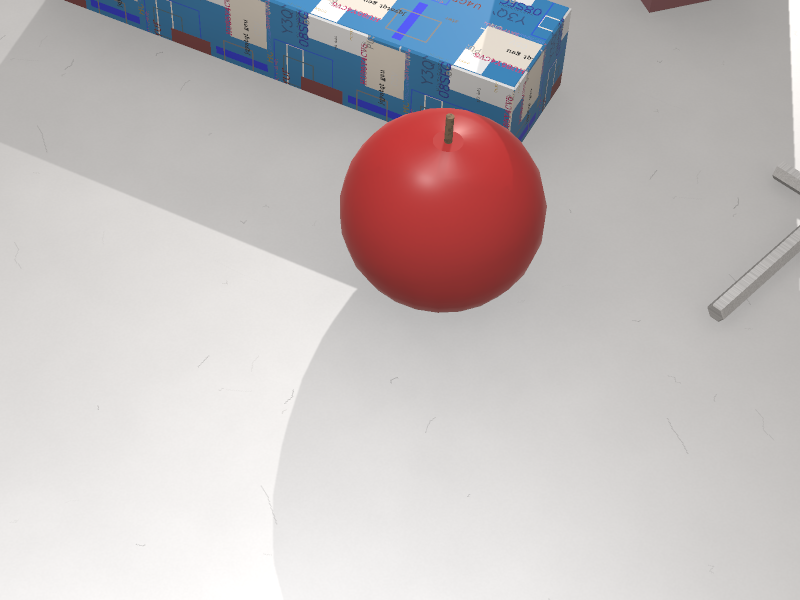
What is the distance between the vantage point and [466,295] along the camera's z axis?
19.10 inches

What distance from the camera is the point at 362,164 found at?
48.7cm

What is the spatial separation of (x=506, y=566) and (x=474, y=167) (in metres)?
0.118

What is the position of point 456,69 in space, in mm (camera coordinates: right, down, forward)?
(19, -78, 537)

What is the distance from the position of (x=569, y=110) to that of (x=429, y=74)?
63 mm

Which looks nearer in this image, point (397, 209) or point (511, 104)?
point (397, 209)

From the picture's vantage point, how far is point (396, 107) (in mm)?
563

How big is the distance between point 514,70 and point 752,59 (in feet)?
0.378

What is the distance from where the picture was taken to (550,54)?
1.824 feet

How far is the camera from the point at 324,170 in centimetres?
55.4

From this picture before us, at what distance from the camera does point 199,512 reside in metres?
0.462

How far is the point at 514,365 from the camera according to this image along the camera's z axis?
501 mm

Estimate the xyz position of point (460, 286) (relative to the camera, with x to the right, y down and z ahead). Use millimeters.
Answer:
(18, -4, 482)

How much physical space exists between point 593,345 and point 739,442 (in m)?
0.056

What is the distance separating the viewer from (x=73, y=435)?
0.478 m

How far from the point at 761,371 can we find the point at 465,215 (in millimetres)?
111

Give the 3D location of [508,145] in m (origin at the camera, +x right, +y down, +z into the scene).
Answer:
(0.033, -0.047, 0.486)

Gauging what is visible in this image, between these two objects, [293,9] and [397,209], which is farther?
[293,9]

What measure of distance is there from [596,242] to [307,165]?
0.104m

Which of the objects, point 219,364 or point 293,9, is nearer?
point 219,364

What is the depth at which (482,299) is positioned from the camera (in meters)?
0.492
